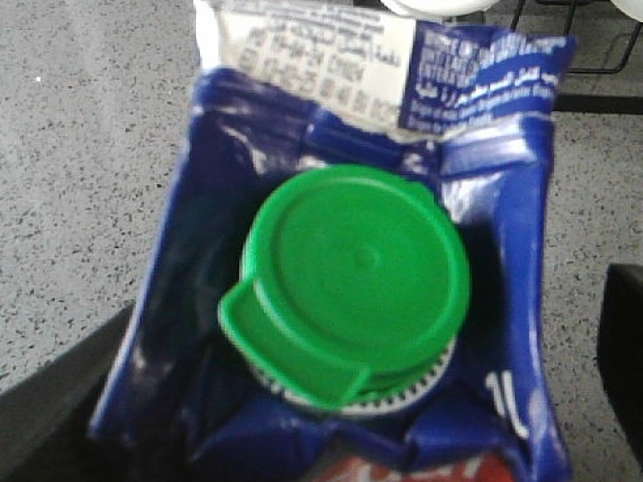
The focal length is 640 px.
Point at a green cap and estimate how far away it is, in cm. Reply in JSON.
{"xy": [348, 305], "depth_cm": 8.0}
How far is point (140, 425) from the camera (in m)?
0.074
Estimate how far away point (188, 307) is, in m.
0.084
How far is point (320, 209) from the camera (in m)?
0.086
